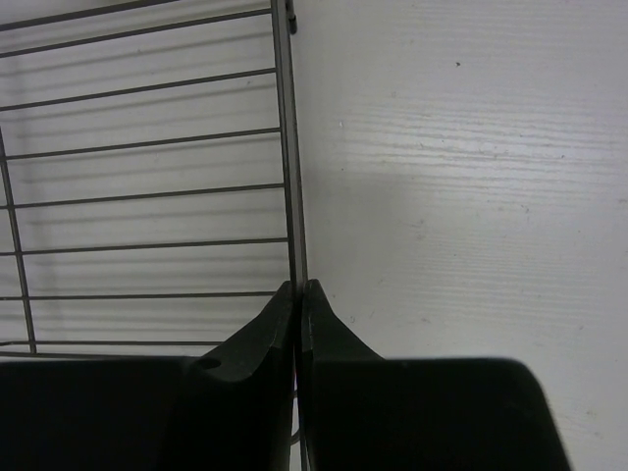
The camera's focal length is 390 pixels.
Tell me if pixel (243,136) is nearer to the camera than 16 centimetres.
No
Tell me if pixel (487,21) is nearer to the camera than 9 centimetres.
No
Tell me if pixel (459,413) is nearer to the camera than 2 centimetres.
No
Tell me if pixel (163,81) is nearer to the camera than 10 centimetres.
No
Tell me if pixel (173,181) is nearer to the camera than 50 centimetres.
Yes
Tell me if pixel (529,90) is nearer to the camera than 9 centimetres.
No
